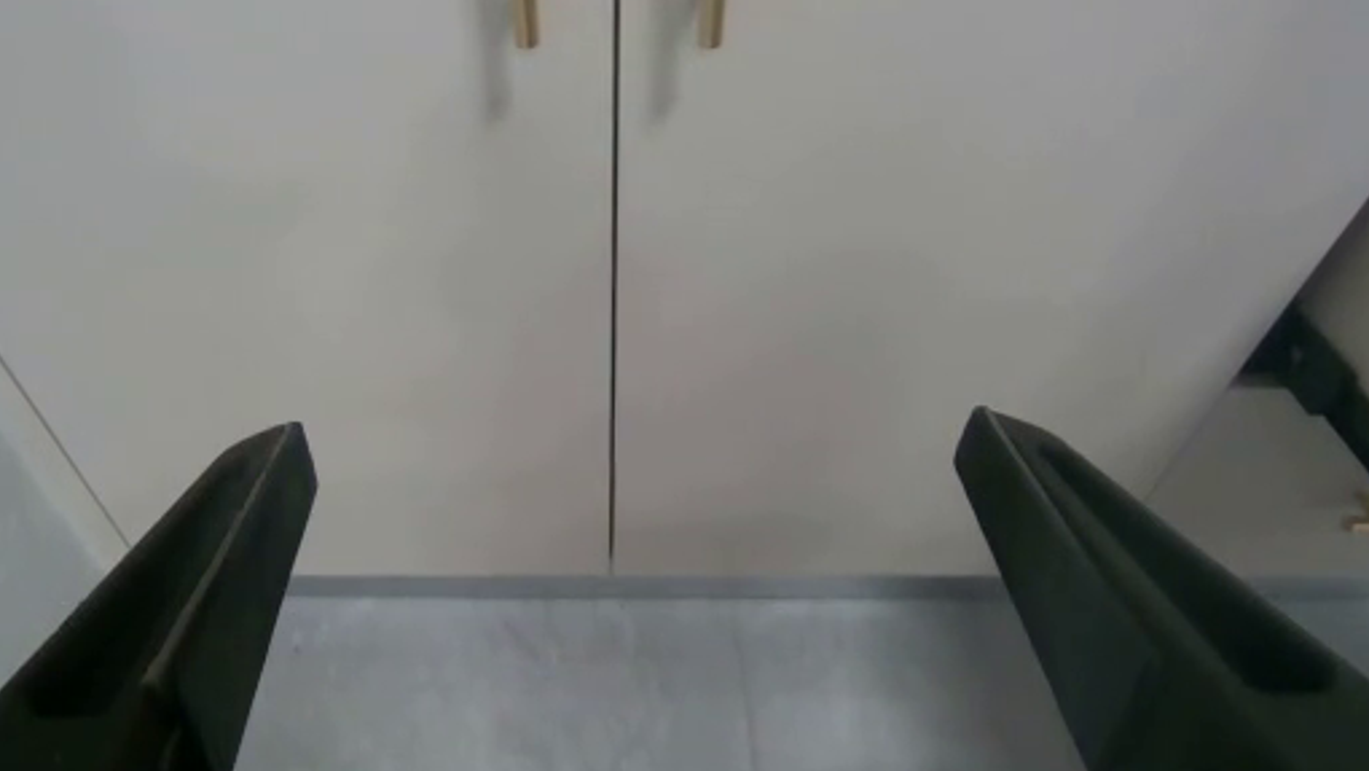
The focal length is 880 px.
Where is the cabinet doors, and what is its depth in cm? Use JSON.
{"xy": [793, 232], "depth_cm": 50.4}
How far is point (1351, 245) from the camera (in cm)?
52.8
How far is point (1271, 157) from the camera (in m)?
0.466
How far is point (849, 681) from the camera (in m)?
0.864
